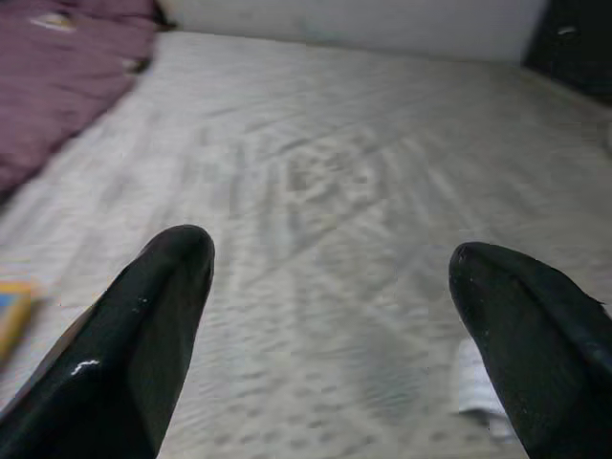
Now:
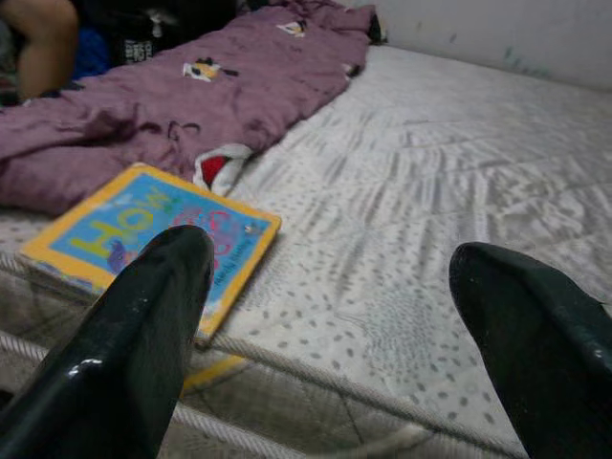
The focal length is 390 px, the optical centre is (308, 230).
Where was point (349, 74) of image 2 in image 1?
[133, 70]
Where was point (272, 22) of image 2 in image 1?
[24, 17]
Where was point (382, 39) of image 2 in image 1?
[170, 24]
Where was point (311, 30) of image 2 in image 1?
[79, 21]
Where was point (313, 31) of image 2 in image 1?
[82, 22]
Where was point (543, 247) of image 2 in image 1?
[342, 224]
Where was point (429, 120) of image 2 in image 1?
[227, 110]
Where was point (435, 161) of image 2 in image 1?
[232, 156]
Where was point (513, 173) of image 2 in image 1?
[312, 151]
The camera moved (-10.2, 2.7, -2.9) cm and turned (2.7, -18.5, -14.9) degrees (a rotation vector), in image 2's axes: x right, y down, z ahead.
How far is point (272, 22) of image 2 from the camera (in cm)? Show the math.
In image 1: (24, 17)
Lens distortion: small
Without the rotation = (24, 17) rotated by (-2.7, 18.5, 14.9) degrees = (236, 26)
Parallax in x = 236 − 272 = -36 px
Pixels from centre = 236 − 308 = -72 px
Depth = (focal length × move right − pixels from centre × move ahead) / parallax = (390 × (-10.2) − (-72) × (-2.9)) / (-36) = (-3978 − 208.8) / (-36) = -4186.8 / (-36) = 116.3 cm
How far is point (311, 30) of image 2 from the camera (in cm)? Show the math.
In image 1: (79, 21)
Lens distortion: small
Without the rotation = (79, 21) rotated by (-2.7, 18.5, 14.9) degrees = (277, 33)
Parallax in x = 277 − 311 = -34 px
Pixels from centre = 277 − 308 = -31 px
Depth = (focal length × move right − pixels from centre × move ahead) / parallax = (390 × (-10.2) − (-31) × (-2.9)) / (-34) = (-3978 − 89.9) / (-34) = -4067.9 / (-34) = 119.6 cm
